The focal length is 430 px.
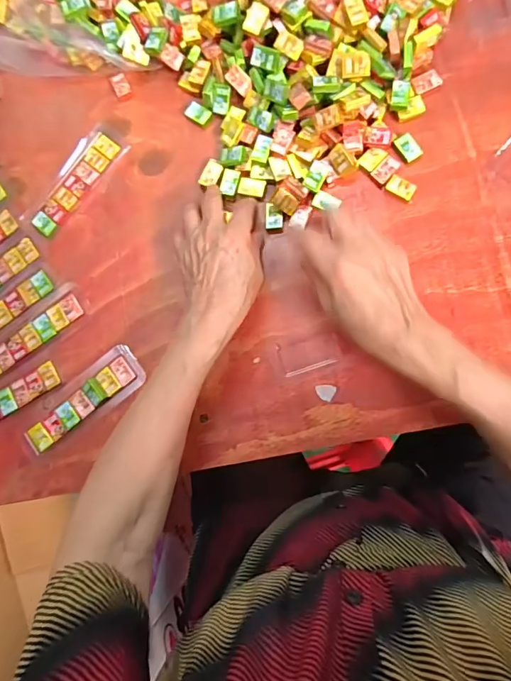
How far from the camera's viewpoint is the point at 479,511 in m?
0.501

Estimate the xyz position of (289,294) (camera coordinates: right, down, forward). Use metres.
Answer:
(0.033, -0.044, 0.418)

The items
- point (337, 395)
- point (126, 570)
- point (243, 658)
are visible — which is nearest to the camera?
point (243, 658)

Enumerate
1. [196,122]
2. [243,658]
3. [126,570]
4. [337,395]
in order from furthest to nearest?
1. [196,122]
2. [337,395]
3. [126,570]
4. [243,658]

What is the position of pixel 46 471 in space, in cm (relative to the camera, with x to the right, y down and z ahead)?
(-20.3, 12.7, 42.2)

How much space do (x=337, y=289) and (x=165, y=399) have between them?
0.157 m

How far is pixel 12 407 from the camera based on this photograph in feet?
1.408

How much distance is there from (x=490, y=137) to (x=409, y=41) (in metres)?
0.116

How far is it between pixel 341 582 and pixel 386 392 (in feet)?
0.534

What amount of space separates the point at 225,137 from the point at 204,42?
0.102 metres

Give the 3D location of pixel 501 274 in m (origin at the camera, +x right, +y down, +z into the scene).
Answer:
(0.223, -0.059, 0.392)

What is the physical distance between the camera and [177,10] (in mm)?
437

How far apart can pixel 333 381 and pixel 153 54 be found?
0.370 metres

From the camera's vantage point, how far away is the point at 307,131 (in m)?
0.408

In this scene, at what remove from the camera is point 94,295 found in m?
0.437

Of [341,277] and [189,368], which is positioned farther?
[189,368]

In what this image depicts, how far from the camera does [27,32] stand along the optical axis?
47.3 centimetres

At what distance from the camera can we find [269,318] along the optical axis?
417 mm

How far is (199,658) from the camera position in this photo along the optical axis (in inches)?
10.46

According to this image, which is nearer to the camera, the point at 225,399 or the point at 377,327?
the point at 377,327

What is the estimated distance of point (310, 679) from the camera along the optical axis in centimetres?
23.7

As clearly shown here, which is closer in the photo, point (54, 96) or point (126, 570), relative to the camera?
point (126, 570)

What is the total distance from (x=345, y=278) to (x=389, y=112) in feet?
0.693
